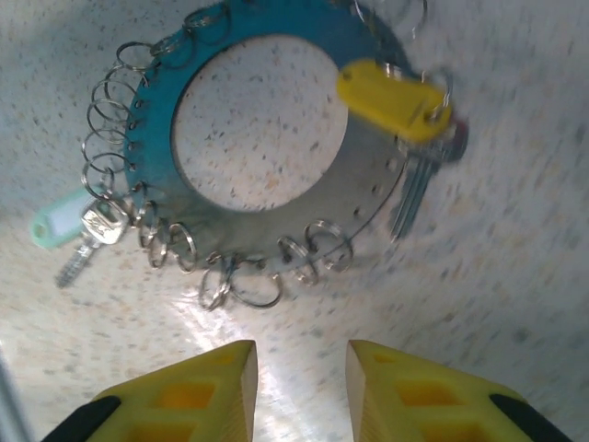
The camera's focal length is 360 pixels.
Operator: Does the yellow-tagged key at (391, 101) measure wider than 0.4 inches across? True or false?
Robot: true
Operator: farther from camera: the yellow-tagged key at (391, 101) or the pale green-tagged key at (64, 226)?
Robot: pale green-tagged key
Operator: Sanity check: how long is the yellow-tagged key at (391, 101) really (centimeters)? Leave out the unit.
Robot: 4.9
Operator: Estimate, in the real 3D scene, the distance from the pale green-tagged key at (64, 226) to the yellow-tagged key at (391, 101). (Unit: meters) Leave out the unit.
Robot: 0.170
